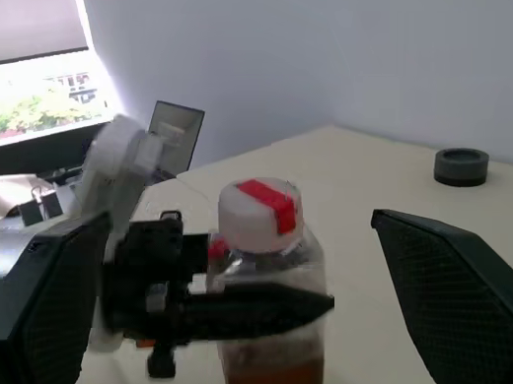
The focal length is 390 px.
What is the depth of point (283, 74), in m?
0.894
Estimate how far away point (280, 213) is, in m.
0.160
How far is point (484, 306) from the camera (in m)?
0.063
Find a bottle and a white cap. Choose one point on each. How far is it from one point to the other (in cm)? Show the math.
Bottle: pixel (292, 259), depth ≈ 17.0 cm
White cap: pixel (261, 208), depth ≈ 16.1 cm
Difference across the image ≈ 2.7 cm
Depth difference = 17.0 − 16.1 = 0.9 cm
Distance = √(difference across the image² + depth difference²) = √(2.7² + 0.9²) = 2.8 cm
